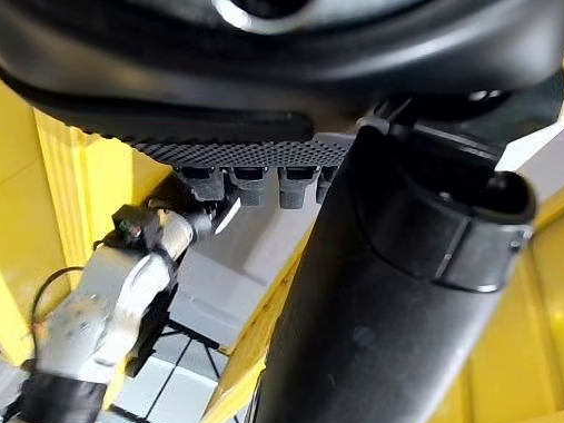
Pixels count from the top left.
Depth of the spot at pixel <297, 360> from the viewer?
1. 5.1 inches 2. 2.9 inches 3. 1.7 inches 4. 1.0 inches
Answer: 2. 2.9 inches
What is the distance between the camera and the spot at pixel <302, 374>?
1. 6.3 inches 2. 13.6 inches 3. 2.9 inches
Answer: 3. 2.9 inches
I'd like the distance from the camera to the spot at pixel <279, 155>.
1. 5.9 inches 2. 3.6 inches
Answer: 2. 3.6 inches
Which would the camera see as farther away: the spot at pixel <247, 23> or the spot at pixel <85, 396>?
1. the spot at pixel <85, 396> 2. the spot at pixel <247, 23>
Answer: 1. the spot at pixel <85, 396>
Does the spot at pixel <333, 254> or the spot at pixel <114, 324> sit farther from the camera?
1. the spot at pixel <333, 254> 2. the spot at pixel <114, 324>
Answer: 2. the spot at pixel <114, 324>
